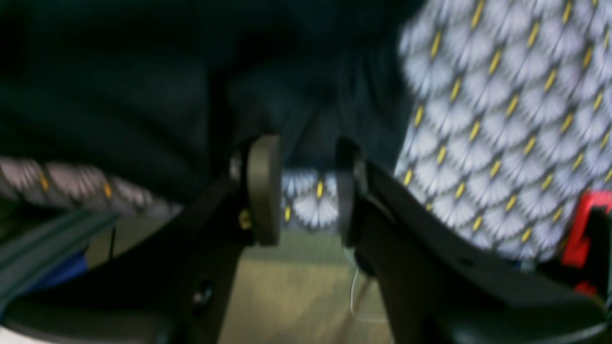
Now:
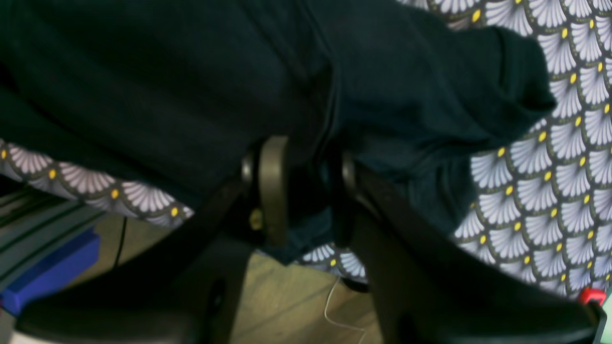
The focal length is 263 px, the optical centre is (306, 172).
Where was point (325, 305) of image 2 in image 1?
[349, 301]
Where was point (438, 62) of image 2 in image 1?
out of view
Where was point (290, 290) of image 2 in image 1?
[312, 290]
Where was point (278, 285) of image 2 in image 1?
[298, 287]
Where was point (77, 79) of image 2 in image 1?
out of view
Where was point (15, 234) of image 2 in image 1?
[14, 249]
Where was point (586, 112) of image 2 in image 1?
out of view
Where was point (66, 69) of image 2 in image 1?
out of view
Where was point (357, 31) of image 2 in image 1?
out of view
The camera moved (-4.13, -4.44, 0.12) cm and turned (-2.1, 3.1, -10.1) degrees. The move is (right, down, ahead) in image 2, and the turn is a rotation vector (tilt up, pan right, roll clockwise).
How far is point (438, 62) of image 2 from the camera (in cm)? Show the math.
In image 1: out of view, so can't triangulate
Depth ≈ 11.9 cm
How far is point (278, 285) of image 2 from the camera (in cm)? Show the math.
In image 1: (298, 287)
Lens distortion: small
With the camera's turn undone = (298, 287) rotated by (2.1, -3.1, 10.1) degrees = (265, 272)
Disparity in x = 265 - 278 = -13 px
Pixels from centre = 265 - 306 = -41 px
Depth = (focal length × move right - pixels from centre × move ahead) / disparity = (263 × (-4.13) - (-41) × 0.12) / (-13) = (-1086.19 - (-4.92)) / (-13) = -1081.27 / (-13) = 83.2 cm
